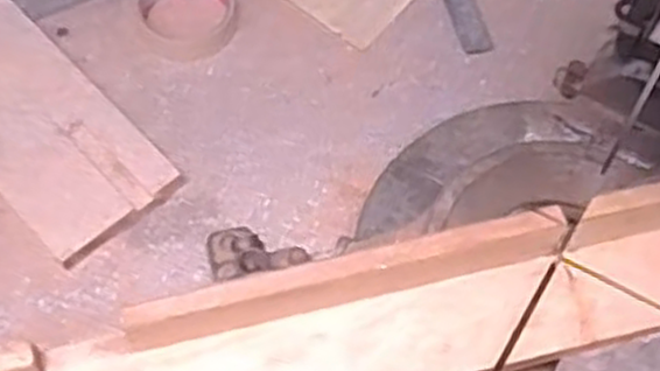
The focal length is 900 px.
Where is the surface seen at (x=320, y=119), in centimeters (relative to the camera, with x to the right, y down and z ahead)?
(-0.8, -5.5, 77.3)

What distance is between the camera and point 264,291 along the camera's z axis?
0.546 meters

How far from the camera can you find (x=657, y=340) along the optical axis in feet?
1.927

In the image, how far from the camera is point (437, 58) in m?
0.801

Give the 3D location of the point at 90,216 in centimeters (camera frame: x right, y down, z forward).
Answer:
(-18.7, 2.5, 70.7)

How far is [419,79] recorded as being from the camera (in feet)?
2.597

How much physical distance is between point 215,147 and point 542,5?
320 millimetres

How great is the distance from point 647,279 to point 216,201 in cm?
33.7

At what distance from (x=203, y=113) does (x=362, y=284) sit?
28.1 cm

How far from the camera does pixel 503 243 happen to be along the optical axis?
1.872 ft

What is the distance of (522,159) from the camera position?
634 millimetres

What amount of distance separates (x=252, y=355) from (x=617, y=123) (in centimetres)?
31.9

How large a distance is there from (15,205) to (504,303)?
0.388m

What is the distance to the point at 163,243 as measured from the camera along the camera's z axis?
71.3 centimetres

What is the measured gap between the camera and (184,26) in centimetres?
81.3

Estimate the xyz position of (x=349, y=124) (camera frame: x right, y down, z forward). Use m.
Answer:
(0.017, -0.051, 0.770)

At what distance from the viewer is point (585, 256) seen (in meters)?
0.592

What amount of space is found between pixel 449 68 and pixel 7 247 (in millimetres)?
397
